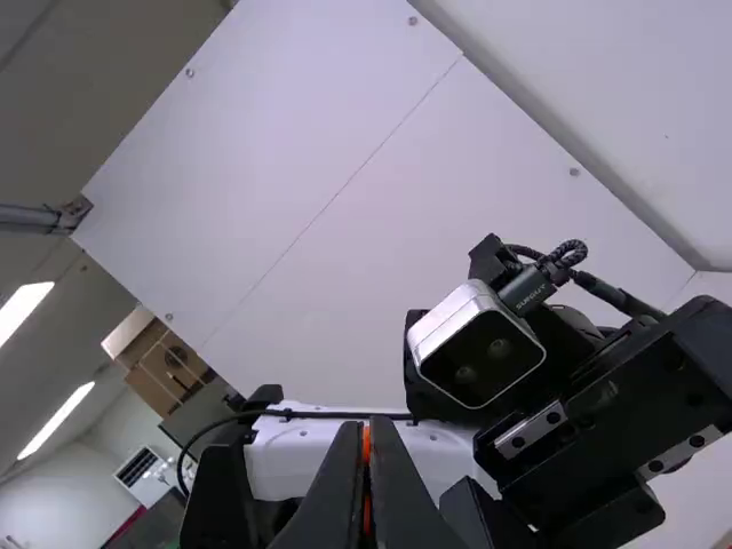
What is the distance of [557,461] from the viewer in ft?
0.669

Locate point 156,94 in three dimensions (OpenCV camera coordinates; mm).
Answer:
(-1070, -939, 2251)

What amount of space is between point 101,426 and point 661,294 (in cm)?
598.0

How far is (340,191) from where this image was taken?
0.846m

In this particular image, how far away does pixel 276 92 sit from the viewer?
834 mm

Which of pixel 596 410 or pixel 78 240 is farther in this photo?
pixel 78 240

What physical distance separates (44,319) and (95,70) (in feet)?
6.223

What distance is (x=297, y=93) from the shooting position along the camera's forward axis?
0.834 m

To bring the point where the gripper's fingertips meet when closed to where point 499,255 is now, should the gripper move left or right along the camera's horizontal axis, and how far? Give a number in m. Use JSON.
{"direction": "right", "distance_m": 0.057}

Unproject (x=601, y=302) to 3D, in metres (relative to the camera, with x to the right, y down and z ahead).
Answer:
(0.442, 0.043, 0.845)

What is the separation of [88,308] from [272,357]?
3.112m

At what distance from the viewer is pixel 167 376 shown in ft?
8.886

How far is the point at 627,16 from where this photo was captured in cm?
54.8

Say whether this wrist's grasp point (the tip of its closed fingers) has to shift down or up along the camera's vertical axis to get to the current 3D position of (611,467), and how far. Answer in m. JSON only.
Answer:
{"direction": "down", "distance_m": 0.049}

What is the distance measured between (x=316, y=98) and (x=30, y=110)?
1555 mm

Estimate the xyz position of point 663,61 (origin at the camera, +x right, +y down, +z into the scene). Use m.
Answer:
(0.373, -0.275, 0.558)

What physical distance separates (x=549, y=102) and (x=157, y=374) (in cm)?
264.7

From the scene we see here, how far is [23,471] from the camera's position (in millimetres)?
4447

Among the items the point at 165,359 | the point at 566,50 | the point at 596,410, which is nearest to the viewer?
the point at 596,410

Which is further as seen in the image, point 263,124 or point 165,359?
point 165,359

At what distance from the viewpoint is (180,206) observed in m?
0.854

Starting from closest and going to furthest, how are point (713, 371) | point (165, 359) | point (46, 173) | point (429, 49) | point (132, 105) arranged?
1. point (713, 371)
2. point (429, 49)
3. point (46, 173)
4. point (132, 105)
5. point (165, 359)

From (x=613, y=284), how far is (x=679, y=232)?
0.152 metres

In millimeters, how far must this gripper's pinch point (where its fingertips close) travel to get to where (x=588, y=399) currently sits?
137

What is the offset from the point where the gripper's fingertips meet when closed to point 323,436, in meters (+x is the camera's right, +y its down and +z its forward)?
(-0.031, 0.073, 0.214)

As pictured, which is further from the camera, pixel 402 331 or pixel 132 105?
pixel 132 105

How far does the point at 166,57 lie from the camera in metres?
2.130
